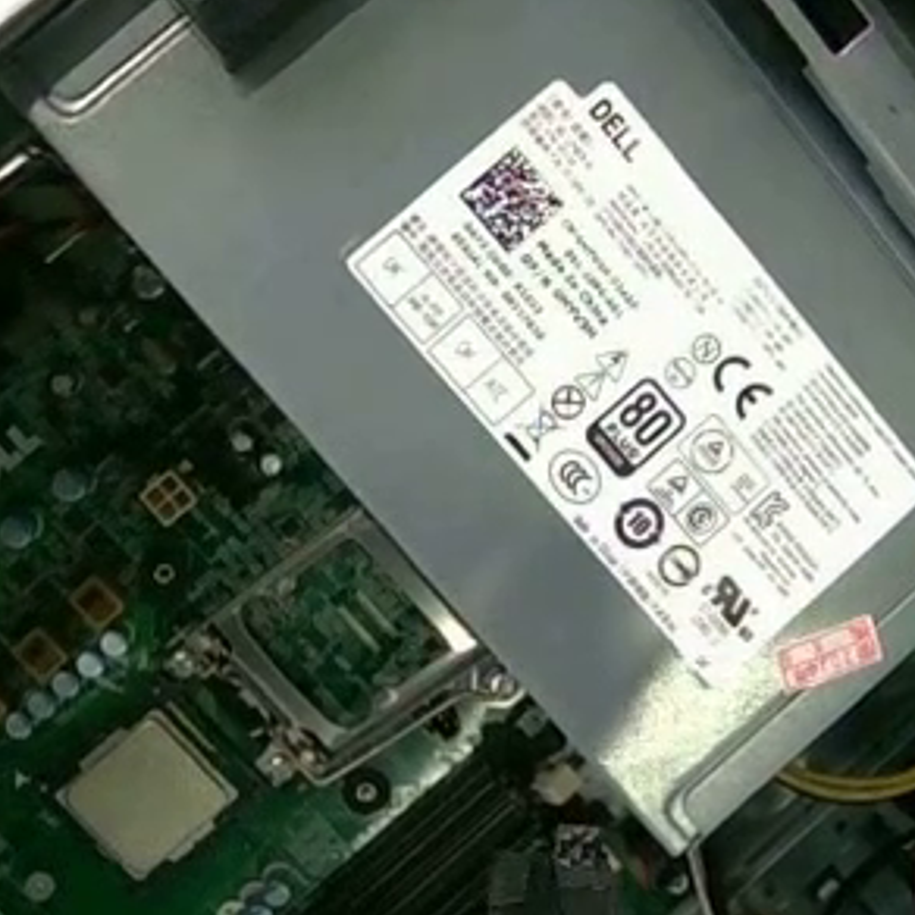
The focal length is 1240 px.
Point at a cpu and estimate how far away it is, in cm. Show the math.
Pixel: (151, 797)
Edge pixels: (104, 741), (192, 846)
Apparent size = √((192 − 104)² + (846 − 741)²) = 137 px
Physical size ≈ 3.4 cm
Depth = focal length × physical size / apparent size = 1240 × 3.4 / 137 = 30.8 cm
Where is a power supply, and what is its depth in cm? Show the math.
Pixel: (568, 368)
Edge pixels: (342, 19), (897, 657)
Apparent size = √((897 − 342)² + (657 − 19)²) = 846 px
Physical size ≈ 11.7 cm
Depth = focal length × physical size / apparent size = 1240 × 11.7 / 846 = 17.1 cm
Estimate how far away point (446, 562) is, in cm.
16.6
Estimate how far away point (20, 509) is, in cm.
29.2
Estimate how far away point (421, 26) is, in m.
0.16
